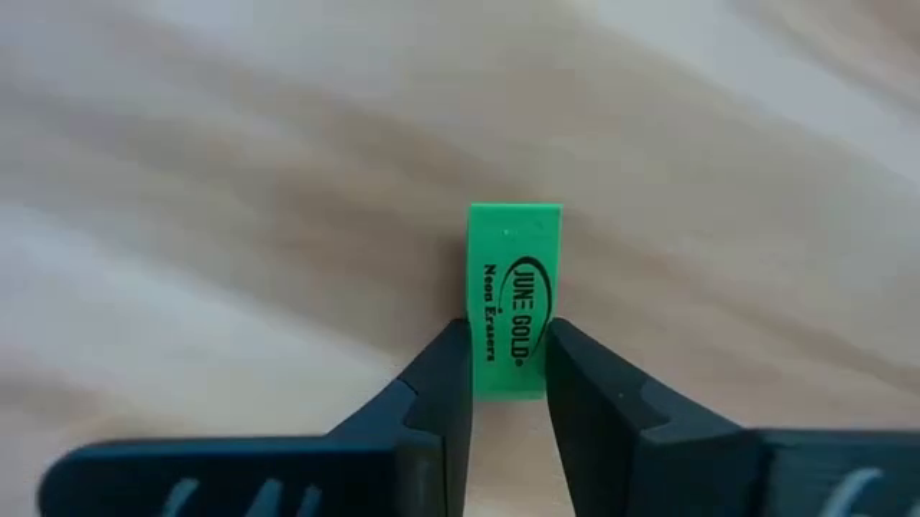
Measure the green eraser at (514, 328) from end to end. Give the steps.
Physical span ≈ 4.4 cm
Opposite edges: (514, 204), (514, 398)
Span in the image = 398 - 204 = 194 px
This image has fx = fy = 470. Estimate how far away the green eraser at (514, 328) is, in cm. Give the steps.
Depth = focal length * physical span / span in the image = 470 * 4.4 / 194 = 10.7 cm
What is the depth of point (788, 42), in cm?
9.8
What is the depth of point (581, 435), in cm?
7.9
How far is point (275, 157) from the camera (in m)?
0.103
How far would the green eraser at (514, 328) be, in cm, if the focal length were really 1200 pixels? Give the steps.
Depth = focal length * physical span / span in the image = 1200 * 4.4 / 194 = 27.2 cm
